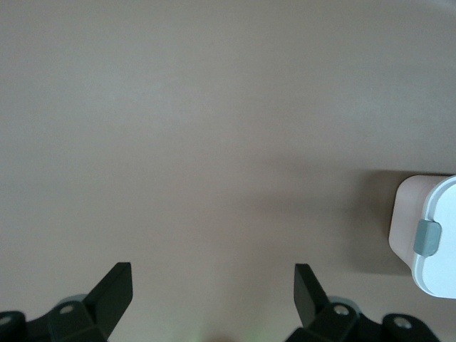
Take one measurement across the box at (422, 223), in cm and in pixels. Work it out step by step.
Physical size ≈ 22.7 cm
Opposite edges: (422, 175), (422, 289)
Size in pixels = 289 - 175 = 114 px
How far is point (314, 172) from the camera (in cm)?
63.7
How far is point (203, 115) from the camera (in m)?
0.615
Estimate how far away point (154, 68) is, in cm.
59.9
